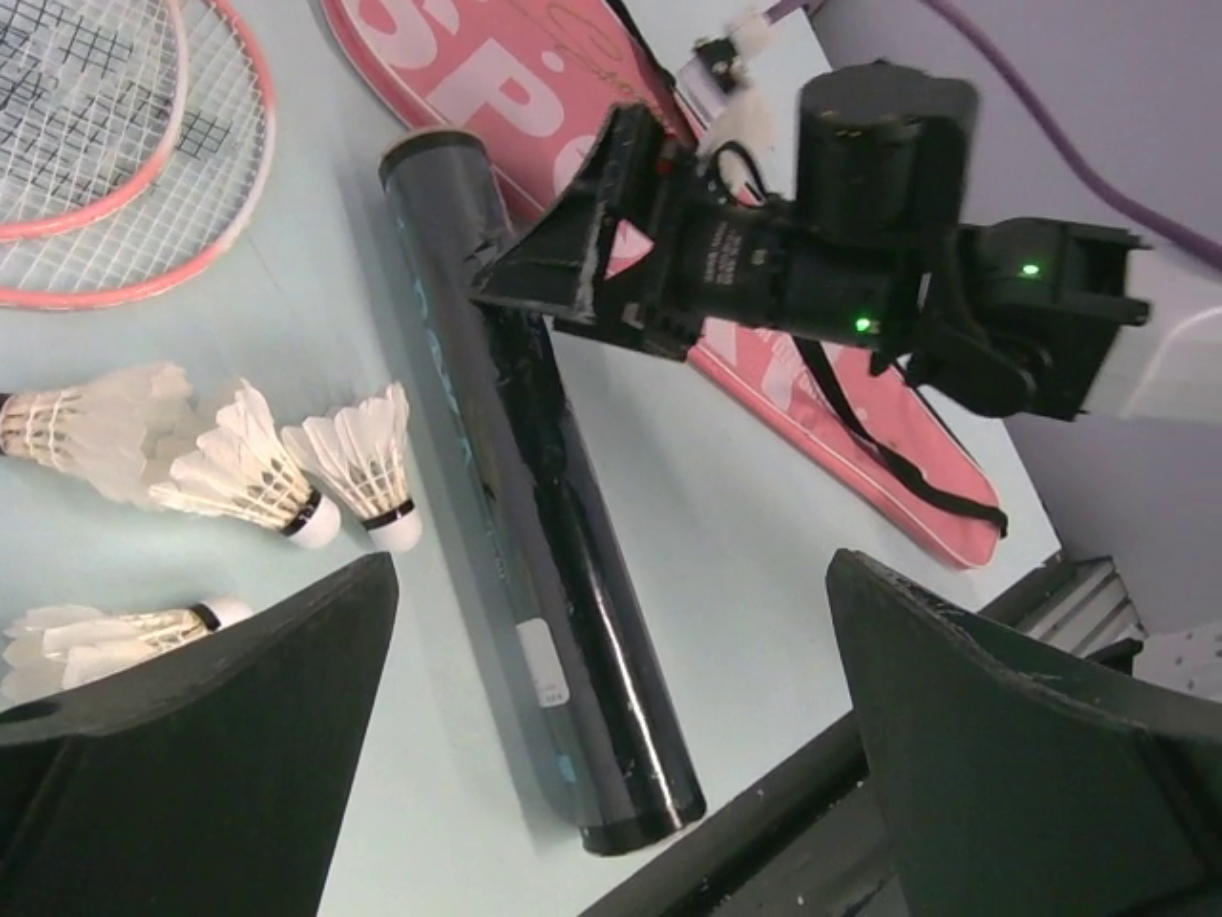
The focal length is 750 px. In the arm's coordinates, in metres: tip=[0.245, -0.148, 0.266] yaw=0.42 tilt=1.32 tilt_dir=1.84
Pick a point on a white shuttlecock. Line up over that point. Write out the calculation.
White shuttlecock: pixel (354, 447)
Spot straight below the gripper: (334, 681)
Offset right in the image ≈ -0.015 m, after correcting for the viewing angle (in raw pixels, the point is right of the landing spot)
Offset up in the image ≈ 0.100 m
Image right, in the arm's axes = (cos(yaw), sin(yaw)) = (cos(0.42), sin(0.42)) = (0.913, 0.408)
Image up, in the arm's axes = (-sin(yaw), cos(yaw)) = (-0.408, 0.913)
Move = offset right × image right + offset up × image up = -0.015 × (0.913, 0.408) + 0.100 × (-0.408, 0.913) = (-0.054, 0.085) m
New position = tip + move = (0.245, -0.148) + (-0.054, 0.085) = (0.191, -0.063) m
Distance to move = √((-0.054)² + 0.085²) = 0.101 m
Lined up already (within 0.02 m)? 0.101 ≥ 0.02, so no
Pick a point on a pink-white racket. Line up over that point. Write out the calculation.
Pink-white racket: pixel (149, 247)
Spot straight below the gripper: (334, 681)
Offset right in the image ≈ -0.119 m
Offset up in the image ≈ 0.201 m
Image right, in the arm's axes = (cos(yaw), sin(yaw)) = (cos(0.42), sin(0.42)) = (0.913, 0.408)
Image up, in the arm's axes = (-sin(yaw), cos(yaw)) = (-0.408, 0.913)
Move = offset right × image right + offset up × image up = -0.119 × (0.913, 0.408) + 0.201 × (-0.408, 0.913) = (-0.191, 0.135) m
New position = tip + move = (0.245, -0.148) + (-0.191, 0.135) = (0.054, -0.013) m
Distance to move = √((-0.191)² + 0.135²) = 0.234 m
Lined up already (within 0.02 m)? 0.234 ≥ 0.02, so no
